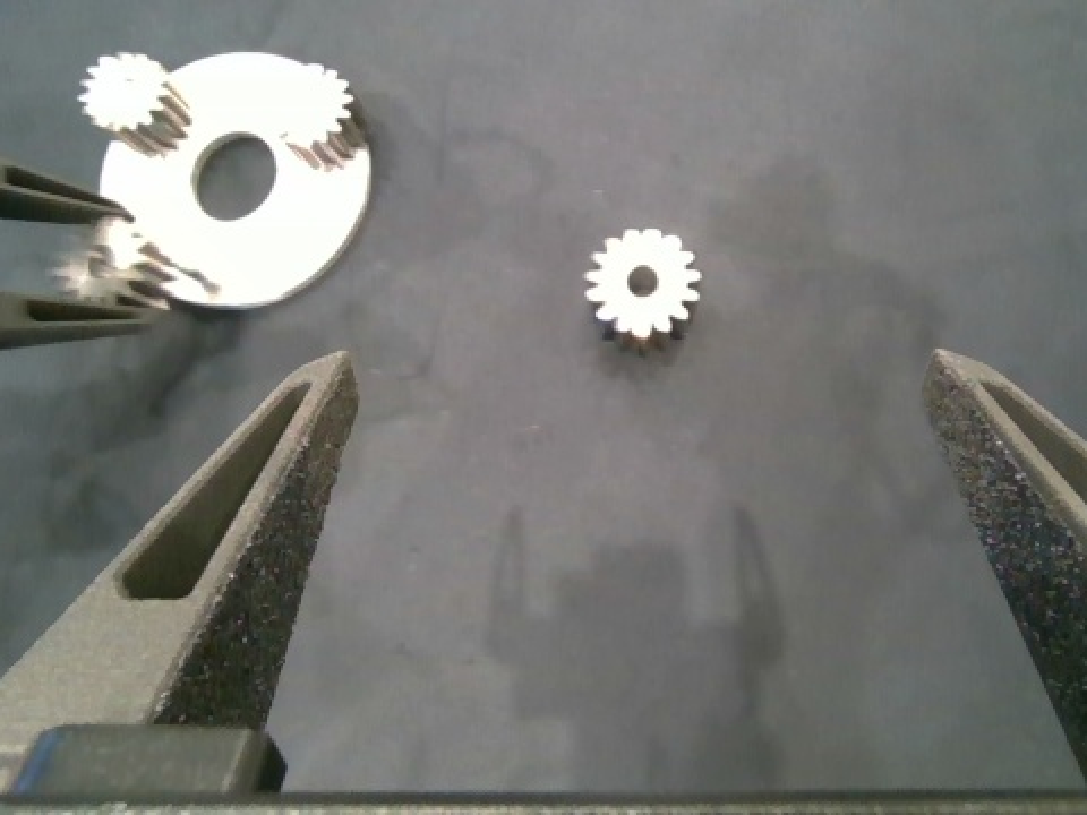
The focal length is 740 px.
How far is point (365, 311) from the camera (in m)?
0.367
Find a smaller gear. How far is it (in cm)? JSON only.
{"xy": [322, 139], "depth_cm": 35.2}
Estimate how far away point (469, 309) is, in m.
0.363
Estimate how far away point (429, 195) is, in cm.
37.6
